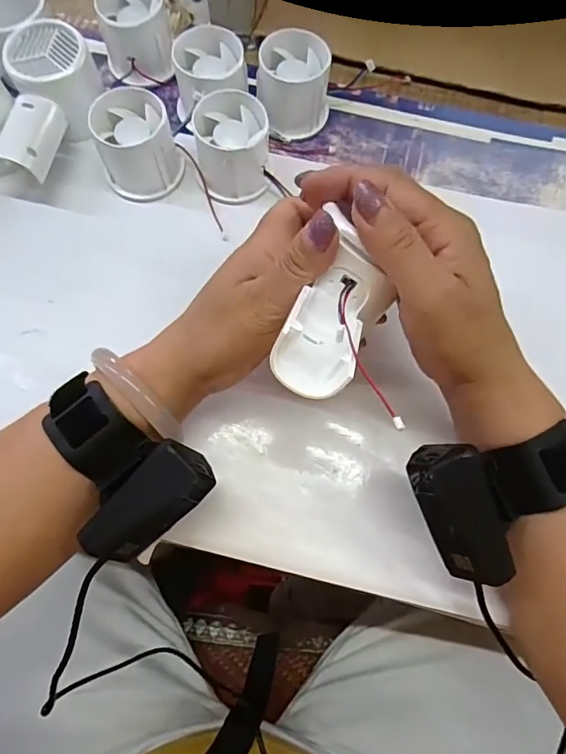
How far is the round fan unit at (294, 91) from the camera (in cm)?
36.1
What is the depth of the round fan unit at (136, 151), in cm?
34.0
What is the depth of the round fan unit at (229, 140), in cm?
34.1
